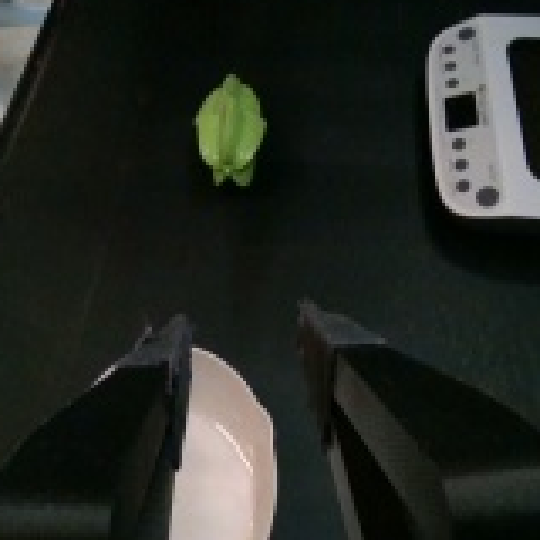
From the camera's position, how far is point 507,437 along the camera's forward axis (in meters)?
0.082

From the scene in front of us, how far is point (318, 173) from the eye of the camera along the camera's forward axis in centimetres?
38.9

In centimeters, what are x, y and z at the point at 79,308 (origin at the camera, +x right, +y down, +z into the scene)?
(-12.7, 1.9, 34.2)

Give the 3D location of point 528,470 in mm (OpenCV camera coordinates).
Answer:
(35, 21, 76)

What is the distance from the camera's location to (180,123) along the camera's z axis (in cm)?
41.9

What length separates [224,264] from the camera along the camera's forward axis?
356 mm

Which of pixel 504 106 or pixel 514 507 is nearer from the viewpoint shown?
pixel 514 507

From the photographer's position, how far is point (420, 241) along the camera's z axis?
359mm

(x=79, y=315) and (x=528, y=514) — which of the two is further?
(x=79, y=315)

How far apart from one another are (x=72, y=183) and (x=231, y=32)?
0.175 m

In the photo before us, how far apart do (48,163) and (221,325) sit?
182 millimetres

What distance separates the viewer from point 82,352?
32.7cm

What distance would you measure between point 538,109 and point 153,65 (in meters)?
0.295

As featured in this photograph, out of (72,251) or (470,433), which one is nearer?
(470,433)

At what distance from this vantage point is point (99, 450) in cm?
8.0

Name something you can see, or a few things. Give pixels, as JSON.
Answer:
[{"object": "white bowl", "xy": [210, 504]}]

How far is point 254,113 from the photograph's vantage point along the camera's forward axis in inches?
14.82
